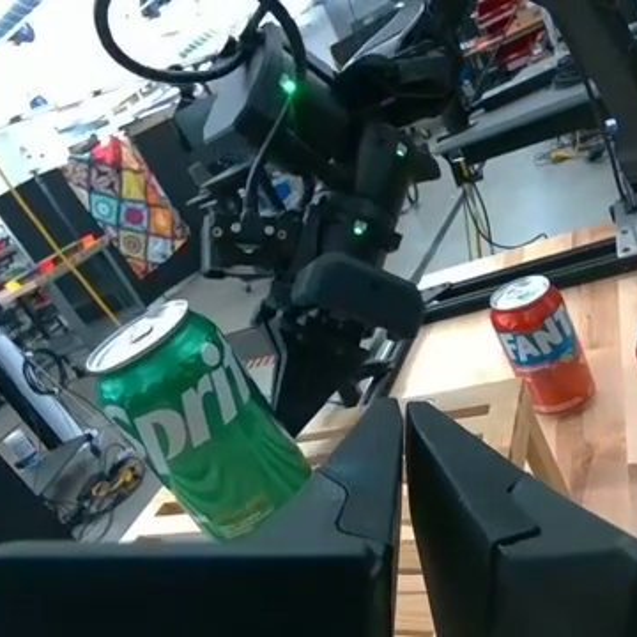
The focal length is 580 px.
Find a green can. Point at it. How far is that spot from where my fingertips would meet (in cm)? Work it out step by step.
Where the fingertips would meet: at (403, 424), depth ≈ 11.0 cm
Green can: at (186, 406), depth ≈ 14.5 cm
Forward = object depth − fingertip depth = 14.5 − 11.0 = 3.5 cm
Right of the fingertips ≈ -5.1 cm
Down from the fingertips ≈ 0.2 cm
Straight-line distance = √(forward² + right² + down²) = √(3.5² + (-5.1)² + 0.2²) = 6.2 cm
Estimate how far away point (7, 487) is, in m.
2.33
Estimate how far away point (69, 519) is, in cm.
277.4
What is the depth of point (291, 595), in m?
0.04
